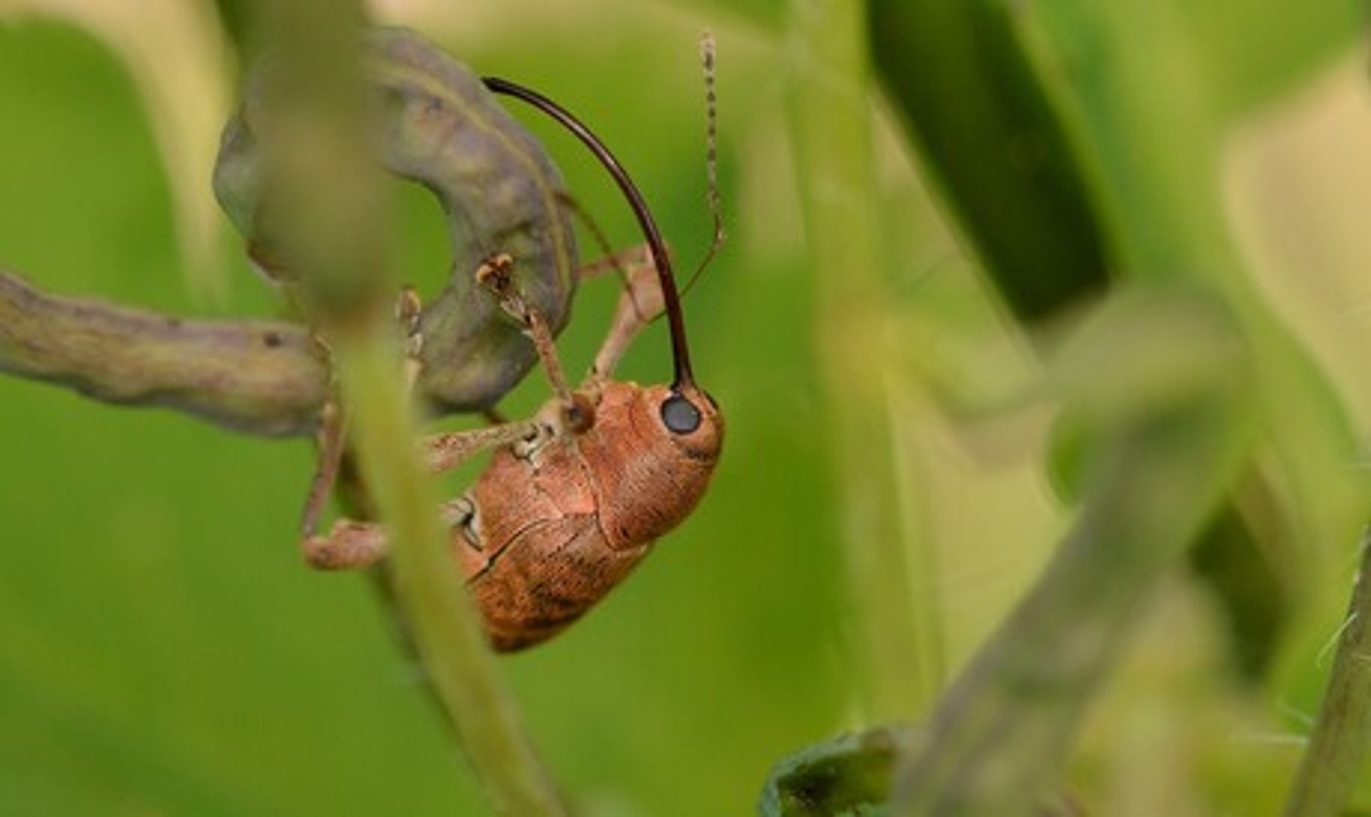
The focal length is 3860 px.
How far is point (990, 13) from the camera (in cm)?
8.3
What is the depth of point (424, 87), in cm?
6.1
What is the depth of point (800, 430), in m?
0.09
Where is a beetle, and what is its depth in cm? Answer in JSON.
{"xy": [567, 451], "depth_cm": 7.4}
